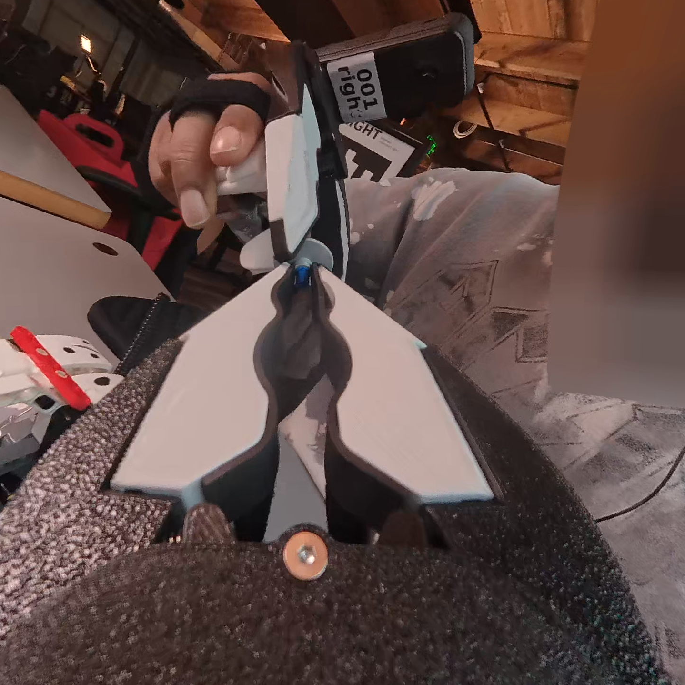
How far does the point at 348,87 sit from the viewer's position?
22.3 centimetres

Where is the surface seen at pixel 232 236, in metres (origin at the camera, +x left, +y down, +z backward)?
(1.012, -0.966, -3.291)

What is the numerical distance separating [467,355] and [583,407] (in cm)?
7.7

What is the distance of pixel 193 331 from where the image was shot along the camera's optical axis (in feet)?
0.314

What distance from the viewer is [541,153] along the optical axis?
479.9 centimetres

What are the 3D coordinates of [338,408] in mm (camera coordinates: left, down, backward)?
(2, 13, -80)

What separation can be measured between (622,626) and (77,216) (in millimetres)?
698

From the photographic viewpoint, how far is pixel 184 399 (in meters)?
0.078

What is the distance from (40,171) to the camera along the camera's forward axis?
1.788 ft

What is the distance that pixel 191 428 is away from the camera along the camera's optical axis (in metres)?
0.073

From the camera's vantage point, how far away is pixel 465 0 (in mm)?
3085

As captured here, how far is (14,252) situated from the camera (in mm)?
363

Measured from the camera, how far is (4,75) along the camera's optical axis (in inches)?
89.55

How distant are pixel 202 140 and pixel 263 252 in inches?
2.47

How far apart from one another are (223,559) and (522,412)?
0.261 metres

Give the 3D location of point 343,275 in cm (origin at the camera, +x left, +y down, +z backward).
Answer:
(0.1, -3.3, -18.0)

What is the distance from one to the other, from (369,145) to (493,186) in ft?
1.628

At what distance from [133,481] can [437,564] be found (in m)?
0.049
